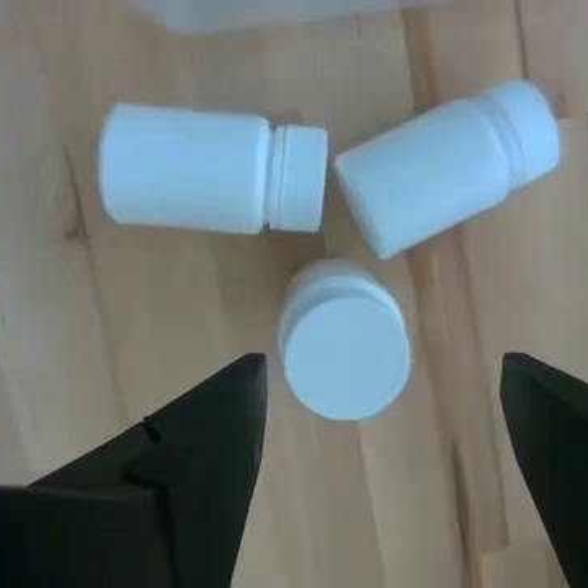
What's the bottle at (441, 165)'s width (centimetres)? 3.7 centimetres
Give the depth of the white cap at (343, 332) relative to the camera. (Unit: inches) 5.7 inches
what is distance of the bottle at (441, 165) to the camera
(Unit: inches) 6.8 inches
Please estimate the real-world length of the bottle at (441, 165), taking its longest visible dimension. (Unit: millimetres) 73 millimetres
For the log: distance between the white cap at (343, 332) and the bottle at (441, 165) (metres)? 0.066 metres
